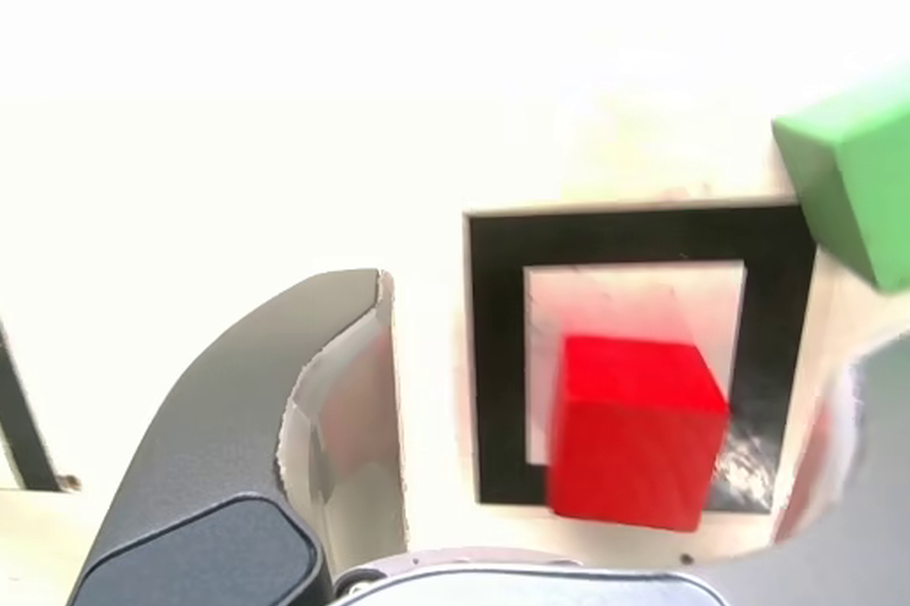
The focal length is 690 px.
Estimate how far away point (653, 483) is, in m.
0.185
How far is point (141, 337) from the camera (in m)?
0.242
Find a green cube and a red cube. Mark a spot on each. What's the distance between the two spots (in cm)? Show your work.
Green cube: at (877, 184), depth ≈ 14.3 cm
Red cube: at (635, 428), depth ≈ 17.9 cm
Offset in the image plane ≈ 6.8 cm
Depth offset = 17.9 - 14.3 = 3.6 cm
Straight-line distance = √(offset in the image plane² + depth offset²) = √(6.8² + 3.6²) = 7.7 cm
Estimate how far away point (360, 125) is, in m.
0.197
